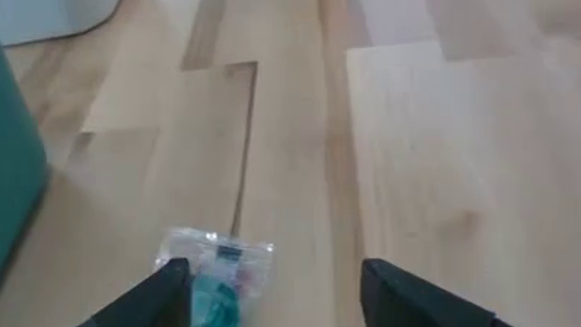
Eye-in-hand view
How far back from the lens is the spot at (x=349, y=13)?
0.267 m

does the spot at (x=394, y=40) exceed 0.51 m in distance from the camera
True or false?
False

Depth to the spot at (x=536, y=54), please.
0.220 m

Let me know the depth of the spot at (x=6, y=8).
0.280 m

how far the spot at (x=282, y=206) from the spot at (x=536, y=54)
0.132 m

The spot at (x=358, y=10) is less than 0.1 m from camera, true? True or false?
False

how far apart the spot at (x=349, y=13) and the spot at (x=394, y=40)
0.038 m

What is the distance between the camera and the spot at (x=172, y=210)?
0.180 m

